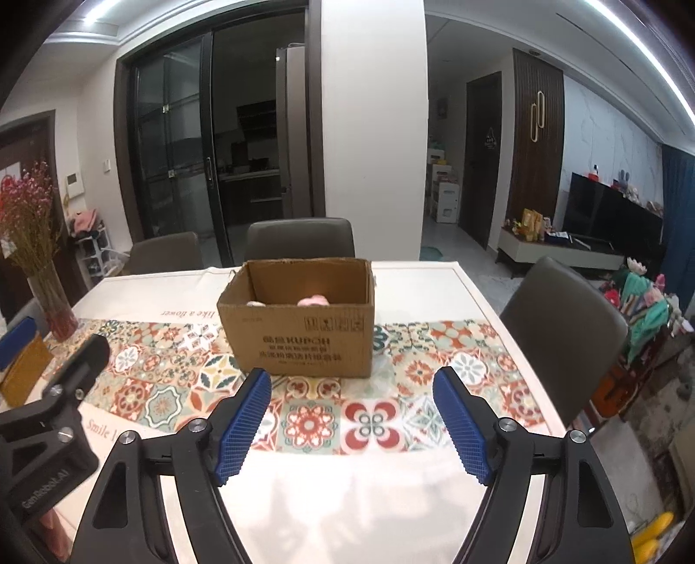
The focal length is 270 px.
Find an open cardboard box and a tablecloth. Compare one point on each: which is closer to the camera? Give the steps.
Open cardboard box: at (303, 333), depth: about 38.0 cm
Tablecloth: at (369, 499), depth: about 26.5 cm
Depths: 26.5 < 38.0
Closer to the camera: tablecloth
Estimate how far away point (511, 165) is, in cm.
201.1
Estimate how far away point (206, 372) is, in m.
0.44
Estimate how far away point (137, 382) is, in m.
0.40
